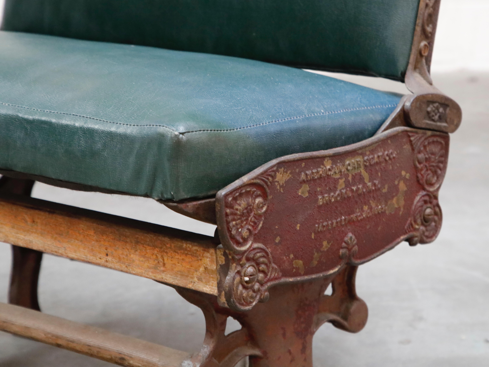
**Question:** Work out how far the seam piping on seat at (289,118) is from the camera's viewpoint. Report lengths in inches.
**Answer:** 56.5 inches

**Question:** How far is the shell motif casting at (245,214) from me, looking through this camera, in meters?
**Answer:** 1.357 meters

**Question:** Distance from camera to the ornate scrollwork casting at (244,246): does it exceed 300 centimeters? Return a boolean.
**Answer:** false

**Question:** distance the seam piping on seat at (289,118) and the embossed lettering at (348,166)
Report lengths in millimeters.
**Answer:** 129 millimeters

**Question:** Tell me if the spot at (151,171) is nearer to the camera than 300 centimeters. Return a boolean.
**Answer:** true

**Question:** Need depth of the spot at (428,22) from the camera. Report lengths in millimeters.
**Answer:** 1713 millimeters

